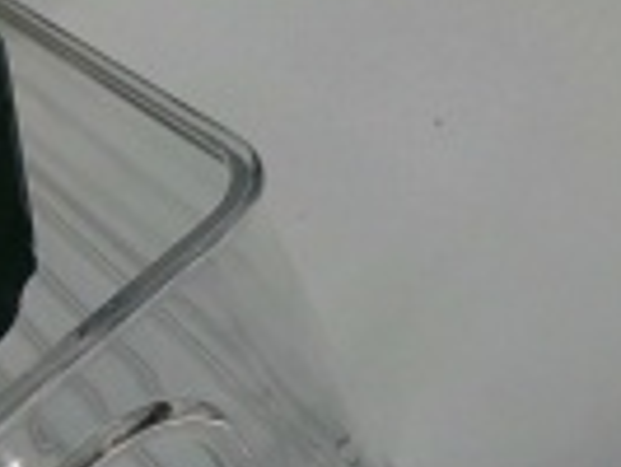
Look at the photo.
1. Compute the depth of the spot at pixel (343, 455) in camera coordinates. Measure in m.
0.175 m
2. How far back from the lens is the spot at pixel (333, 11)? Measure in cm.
26.3 cm
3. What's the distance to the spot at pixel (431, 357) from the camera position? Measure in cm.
18.1 cm
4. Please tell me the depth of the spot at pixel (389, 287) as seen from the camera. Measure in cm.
19.5 cm
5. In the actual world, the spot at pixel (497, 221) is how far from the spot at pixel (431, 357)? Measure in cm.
3.2 cm
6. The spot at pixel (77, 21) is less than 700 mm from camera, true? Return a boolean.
True
